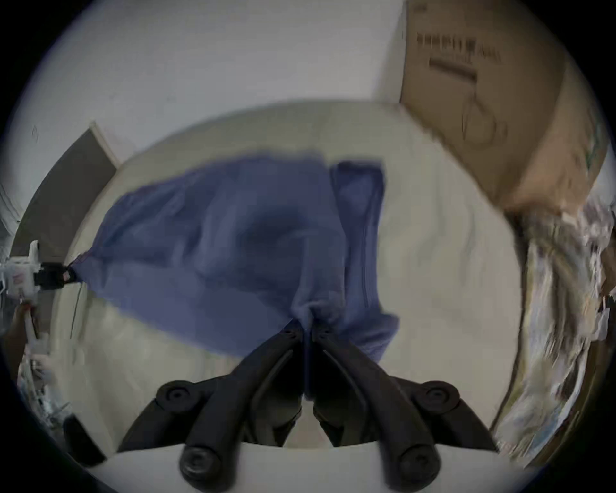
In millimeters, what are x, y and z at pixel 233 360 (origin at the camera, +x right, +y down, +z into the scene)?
(-65, 99, 130)

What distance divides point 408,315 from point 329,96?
684 mm

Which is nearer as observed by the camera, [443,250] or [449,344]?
[449,344]

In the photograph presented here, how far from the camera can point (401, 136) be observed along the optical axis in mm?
304

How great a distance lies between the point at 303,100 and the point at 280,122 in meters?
0.216

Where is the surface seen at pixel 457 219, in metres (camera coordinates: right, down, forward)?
(0.197, -0.036, 0.186)

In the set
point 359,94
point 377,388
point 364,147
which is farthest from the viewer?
point 359,94

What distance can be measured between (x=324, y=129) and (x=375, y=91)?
1.466 feet

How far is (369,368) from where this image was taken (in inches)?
2.36

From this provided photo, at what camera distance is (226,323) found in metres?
0.145

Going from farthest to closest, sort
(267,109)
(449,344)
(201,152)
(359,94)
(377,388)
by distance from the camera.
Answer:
1. (359,94)
2. (267,109)
3. (201,152)
4. (449,344)
5. (377,388)

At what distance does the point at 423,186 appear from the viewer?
220mm

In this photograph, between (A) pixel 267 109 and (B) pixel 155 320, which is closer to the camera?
(B) pixel 155 320

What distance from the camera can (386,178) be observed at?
23.0 cm

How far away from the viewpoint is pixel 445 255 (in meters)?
0.163

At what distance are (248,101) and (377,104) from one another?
0.472 metres

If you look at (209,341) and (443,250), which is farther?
(443,250)

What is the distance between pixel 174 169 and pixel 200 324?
36.1cm

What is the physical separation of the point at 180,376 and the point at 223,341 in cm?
7.0

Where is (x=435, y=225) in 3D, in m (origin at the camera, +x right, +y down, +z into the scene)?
(0.153, -0.026, 0.184)

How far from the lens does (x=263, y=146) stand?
0.304 m

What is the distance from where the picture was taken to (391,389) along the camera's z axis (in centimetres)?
4.7

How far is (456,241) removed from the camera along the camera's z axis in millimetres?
170
